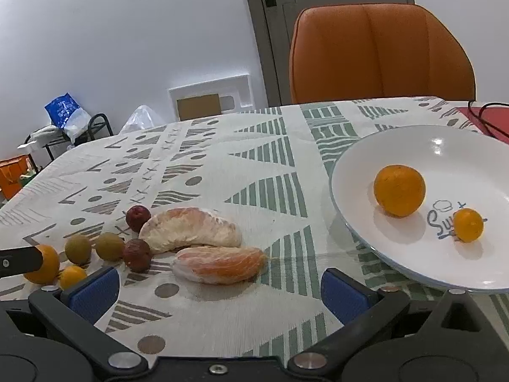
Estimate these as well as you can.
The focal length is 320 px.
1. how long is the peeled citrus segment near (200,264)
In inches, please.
roughly 2.6in
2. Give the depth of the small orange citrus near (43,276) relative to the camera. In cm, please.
roughly 24.5cm
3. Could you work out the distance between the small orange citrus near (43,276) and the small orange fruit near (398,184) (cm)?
roughly 30.2cm
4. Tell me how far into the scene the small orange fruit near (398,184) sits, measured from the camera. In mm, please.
roughly 208mm
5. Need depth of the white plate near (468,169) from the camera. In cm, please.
roughly 22.8cm
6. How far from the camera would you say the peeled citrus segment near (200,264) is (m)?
roughly 0.219m
